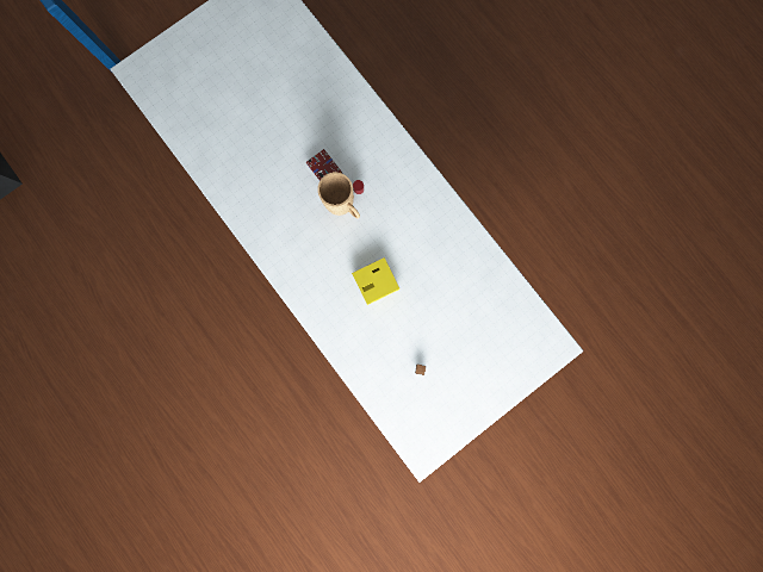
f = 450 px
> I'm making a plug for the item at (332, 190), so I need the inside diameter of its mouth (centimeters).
7.8 cm
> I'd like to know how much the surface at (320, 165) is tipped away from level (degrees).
1 deg
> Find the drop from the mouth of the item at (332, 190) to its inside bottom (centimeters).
10.7 cm
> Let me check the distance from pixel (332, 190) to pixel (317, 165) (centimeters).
7.9 cm
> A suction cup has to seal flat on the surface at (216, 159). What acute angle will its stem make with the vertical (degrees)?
0 deg
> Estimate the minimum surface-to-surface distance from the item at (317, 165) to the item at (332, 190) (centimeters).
1.6 cm
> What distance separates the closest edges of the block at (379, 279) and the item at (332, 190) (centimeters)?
12.0 cm
